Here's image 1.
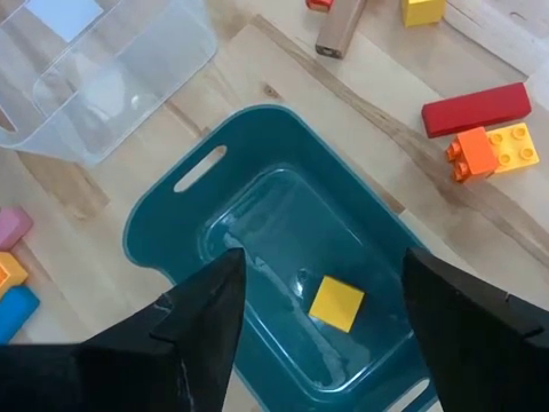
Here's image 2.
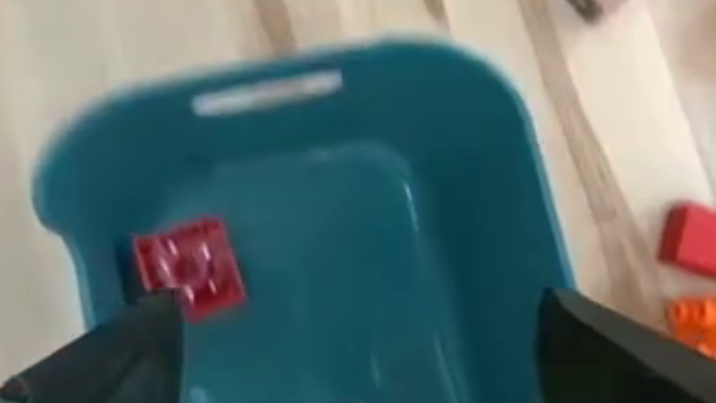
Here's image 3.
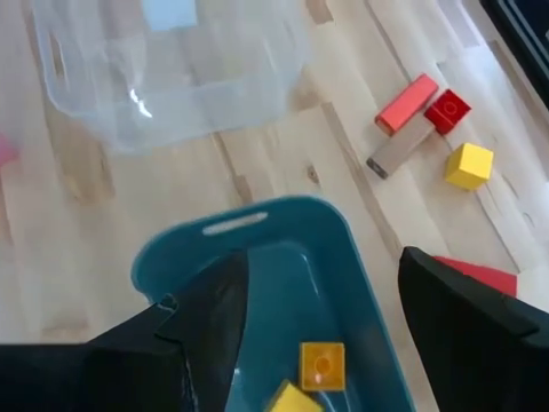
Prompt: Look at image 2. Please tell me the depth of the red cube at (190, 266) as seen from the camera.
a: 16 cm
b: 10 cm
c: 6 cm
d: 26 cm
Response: d

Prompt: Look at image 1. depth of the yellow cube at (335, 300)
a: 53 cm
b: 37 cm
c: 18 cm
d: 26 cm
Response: d

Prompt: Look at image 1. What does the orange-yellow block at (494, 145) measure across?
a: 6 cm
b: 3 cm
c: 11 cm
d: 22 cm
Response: b

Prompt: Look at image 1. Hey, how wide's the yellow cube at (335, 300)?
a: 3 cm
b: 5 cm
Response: a

